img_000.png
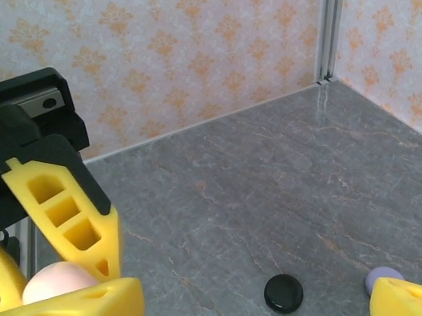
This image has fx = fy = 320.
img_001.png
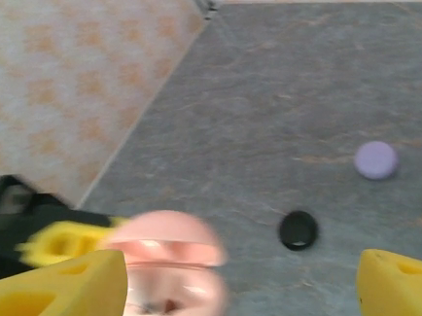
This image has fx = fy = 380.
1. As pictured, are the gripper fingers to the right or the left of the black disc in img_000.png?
left
